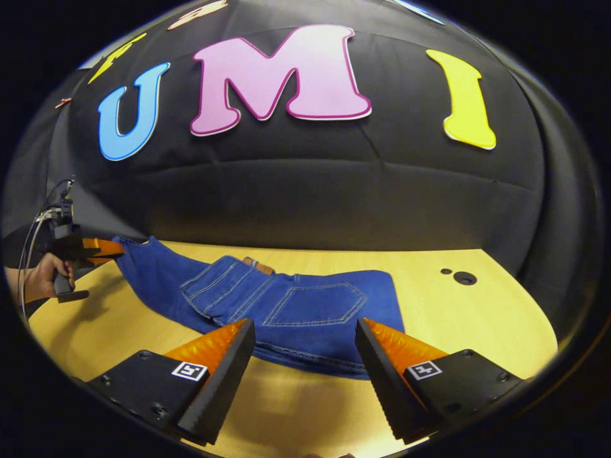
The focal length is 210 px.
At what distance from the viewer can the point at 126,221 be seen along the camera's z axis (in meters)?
0.516

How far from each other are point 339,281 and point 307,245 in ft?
0.609

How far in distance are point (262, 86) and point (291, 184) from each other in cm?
23.8

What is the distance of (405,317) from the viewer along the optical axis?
258 mm

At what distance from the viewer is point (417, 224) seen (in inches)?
16.42

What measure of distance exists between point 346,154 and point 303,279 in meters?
0.275

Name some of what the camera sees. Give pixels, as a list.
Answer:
- desk (482, 318)

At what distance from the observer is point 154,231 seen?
1.755 ft

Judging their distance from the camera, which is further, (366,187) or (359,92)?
(366,187)

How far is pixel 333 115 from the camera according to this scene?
31.6 centimetres

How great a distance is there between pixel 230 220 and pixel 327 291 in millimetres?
306

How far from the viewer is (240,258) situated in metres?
0.479

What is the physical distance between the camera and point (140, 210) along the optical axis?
48.2cm

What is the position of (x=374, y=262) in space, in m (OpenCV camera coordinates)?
(0.152, 0.082, 0.424)

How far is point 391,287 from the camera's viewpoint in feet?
0.991

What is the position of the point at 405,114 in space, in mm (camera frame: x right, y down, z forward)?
(191, -247, 293)

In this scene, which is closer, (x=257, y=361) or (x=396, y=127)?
(x=257, y=361)

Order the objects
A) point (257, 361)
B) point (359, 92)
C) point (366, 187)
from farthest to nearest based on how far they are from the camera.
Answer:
point (366, 187) → point (359, 92) → point (257, 361)
